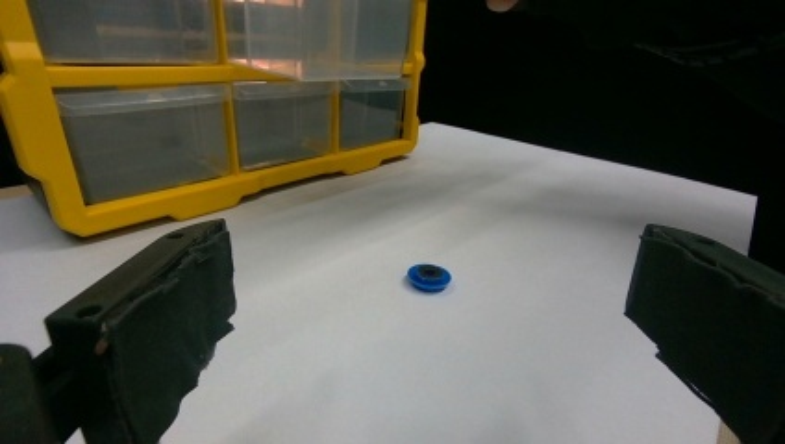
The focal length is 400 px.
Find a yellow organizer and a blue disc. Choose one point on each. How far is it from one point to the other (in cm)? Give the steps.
Yellow organizer: pixel (63, 95), depth ≈ 25.2 cm
Blue disc: pixel (428, 276), depth ≈ 26.9 cm
Gap across the image ≈ 26.1 cm
Depth gap = 26.9 − 25.2 = 1.7 cm
Straight-line distance = √(gap across the image² + depth gap²) = √(26.1² + 1.7²) = 26.2 cm
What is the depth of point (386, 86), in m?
0.47
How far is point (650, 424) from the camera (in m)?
0.18
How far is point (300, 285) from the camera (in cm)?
25.9
